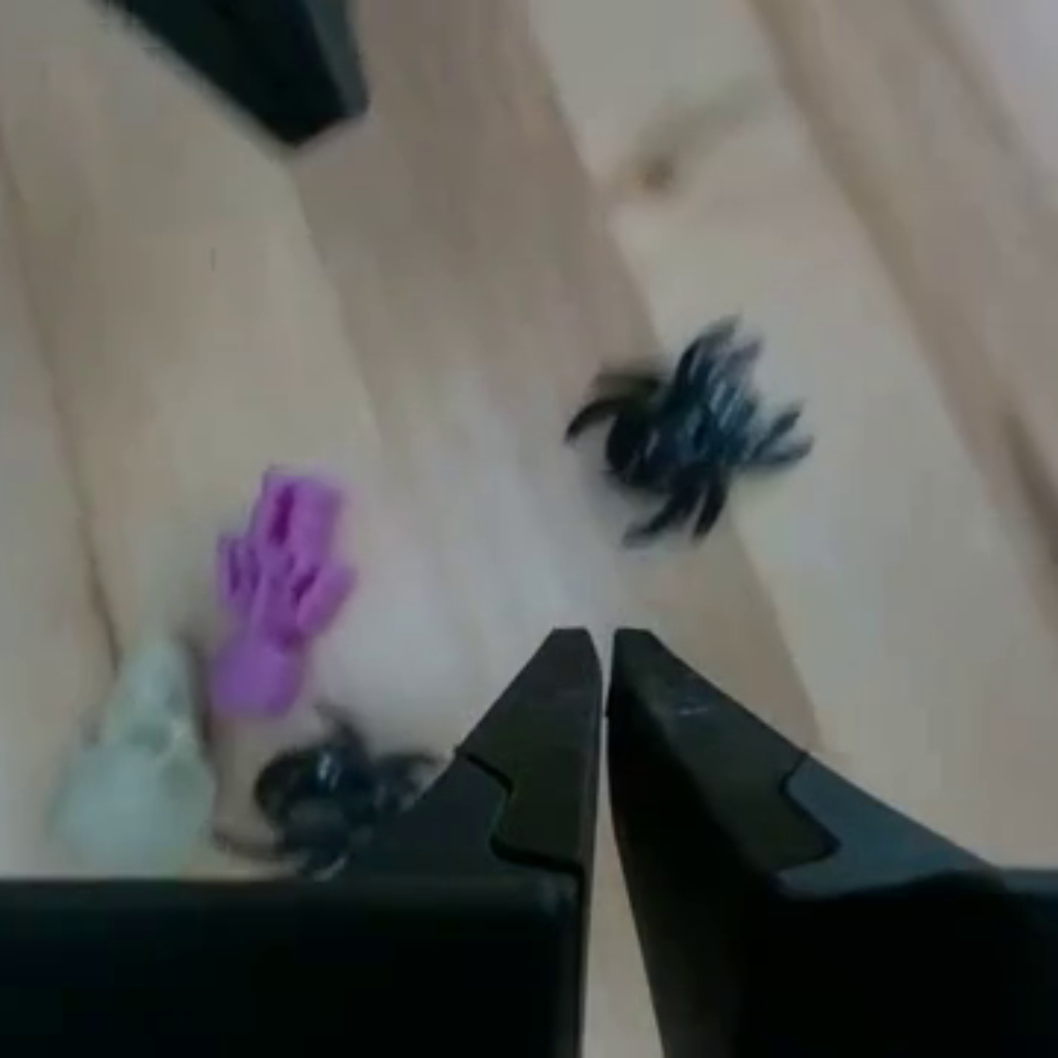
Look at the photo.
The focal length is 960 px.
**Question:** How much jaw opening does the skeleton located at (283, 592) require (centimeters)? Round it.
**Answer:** Around 2 cm.

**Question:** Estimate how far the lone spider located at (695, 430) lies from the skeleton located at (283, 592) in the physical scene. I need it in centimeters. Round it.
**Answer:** Around 6 cm.

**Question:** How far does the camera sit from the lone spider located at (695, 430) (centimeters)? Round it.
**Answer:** Around 13 cm.

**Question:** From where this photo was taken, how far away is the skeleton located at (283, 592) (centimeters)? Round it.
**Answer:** Around 13 cm.

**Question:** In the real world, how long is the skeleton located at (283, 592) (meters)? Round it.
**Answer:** Around 0.03 m.

